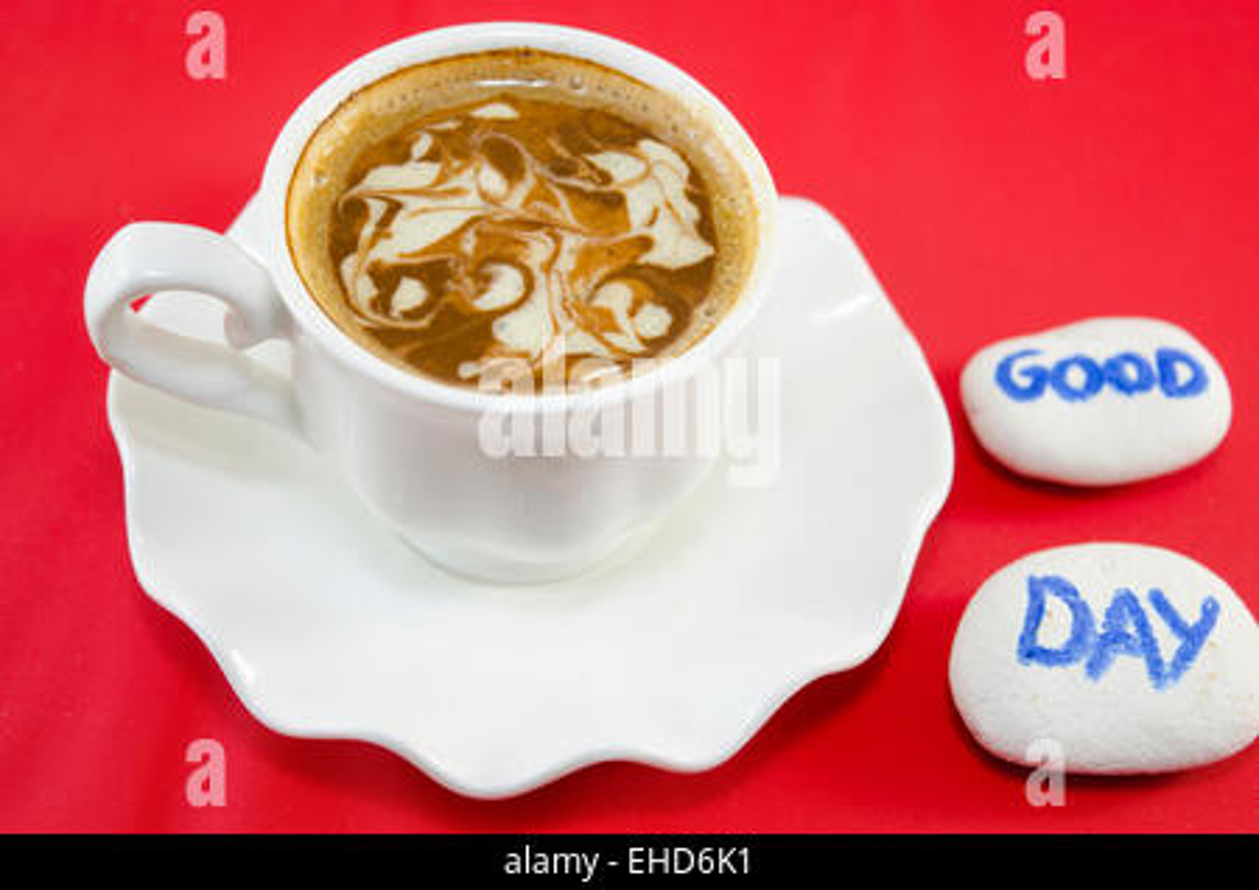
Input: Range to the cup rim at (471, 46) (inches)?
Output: approximately 15.4 inches
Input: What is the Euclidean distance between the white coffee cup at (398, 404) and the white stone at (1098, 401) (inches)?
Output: approximately 5.5 inches
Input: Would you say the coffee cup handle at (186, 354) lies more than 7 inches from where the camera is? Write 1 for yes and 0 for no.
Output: 1
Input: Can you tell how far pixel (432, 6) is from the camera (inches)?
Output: approximately 19.7 inches
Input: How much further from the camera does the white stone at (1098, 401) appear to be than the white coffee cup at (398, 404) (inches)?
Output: approximately 2.8 inches
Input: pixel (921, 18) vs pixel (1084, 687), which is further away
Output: pixel (921, 18)
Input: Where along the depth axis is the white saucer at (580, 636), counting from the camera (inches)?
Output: approximately 14.7 inches
